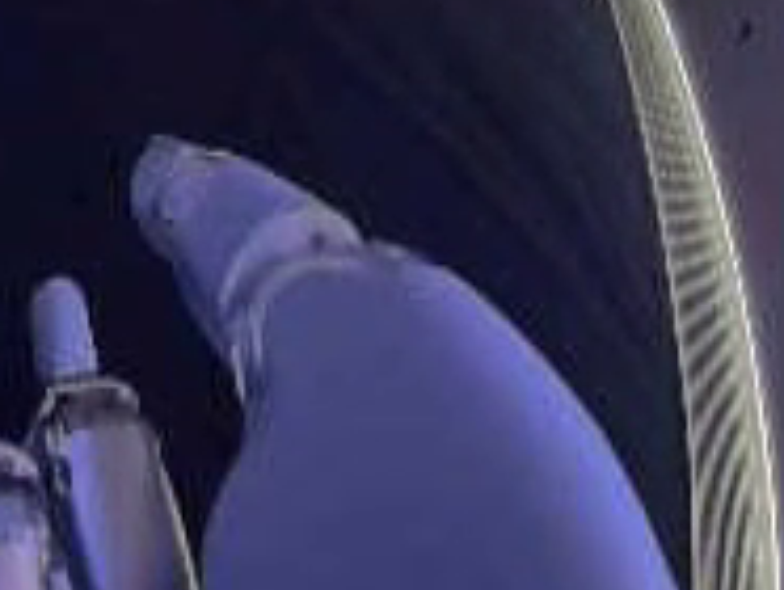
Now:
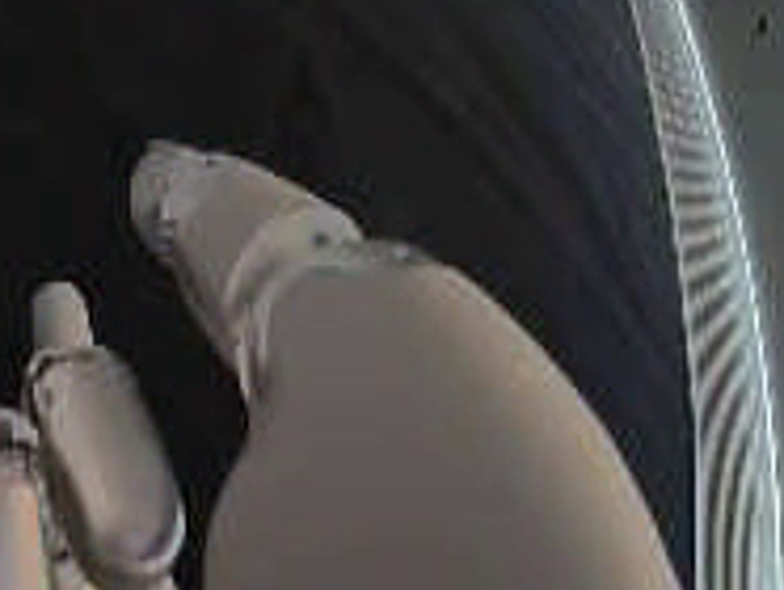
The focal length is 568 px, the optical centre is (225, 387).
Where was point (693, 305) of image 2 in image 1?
[684, 316]
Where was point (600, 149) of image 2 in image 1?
[586, 162]
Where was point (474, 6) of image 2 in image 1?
[456, 24]
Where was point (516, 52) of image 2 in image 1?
[499, 69]
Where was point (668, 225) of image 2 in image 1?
[656, 237]
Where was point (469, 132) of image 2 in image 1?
[453, 153]
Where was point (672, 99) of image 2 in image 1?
[658, 112]
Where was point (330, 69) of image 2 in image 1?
[311, 96]
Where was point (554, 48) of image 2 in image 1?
[537, 63]
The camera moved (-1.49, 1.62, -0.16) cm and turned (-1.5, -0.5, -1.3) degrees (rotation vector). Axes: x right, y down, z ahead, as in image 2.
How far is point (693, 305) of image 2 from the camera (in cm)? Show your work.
Same point in image 1: (684, 316)
Lens distortion: too large to triangulate
Depth ≈ 131.3 cm
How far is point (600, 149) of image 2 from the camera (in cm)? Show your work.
Same point in image 1: (586, 162)
Lens distortion: too large to triangulate
Depth ≈ 127.3 cm
